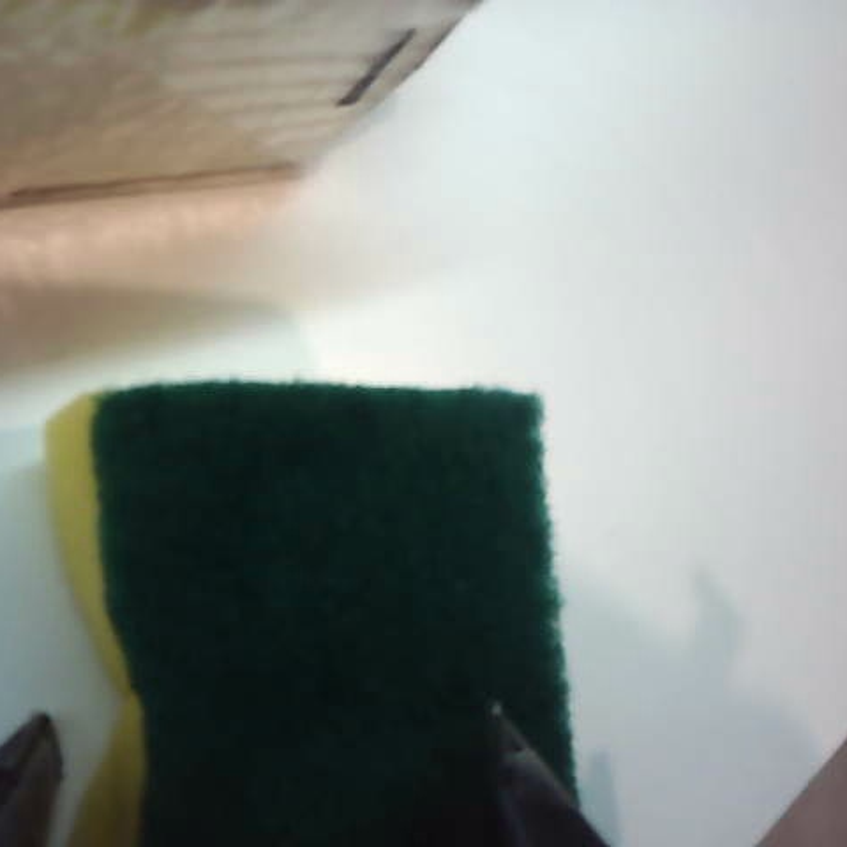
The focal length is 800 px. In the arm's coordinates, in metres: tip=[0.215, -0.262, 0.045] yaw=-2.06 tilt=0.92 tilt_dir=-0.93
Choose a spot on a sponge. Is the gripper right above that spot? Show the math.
Sponge: pixel (318, 600)
Going straight down, the gripper lands at: (264, 746)
Error right in the picture ≈ 0.004 m
Error up in the picture ≈ 0.017 m
Picture right, in the arm's axes = (cos(yaw), sin(yaw)) = (cos(-2.06), sin(-2.06)) = (-0.470, -0.883)
Picture up, in the arm's axes = (-sin(yaw), cos(yaw)) = (0.883, -0.470)
Move = error right × picture right + error up × picture up = 0.004 × (-0.470, -0.883) + 0.017 × (0.883, -0.470) = (0.013, -0.012) m
Goal = tip + move = (0.215, -0.262) + (0.013, -0.012) = (0.228, -0.274) m
Length of the move = √(0.013² + (-0.012)²) = 0.018 m
Lined up (within 0.02 m)? 0.018 < 0.02, so yes
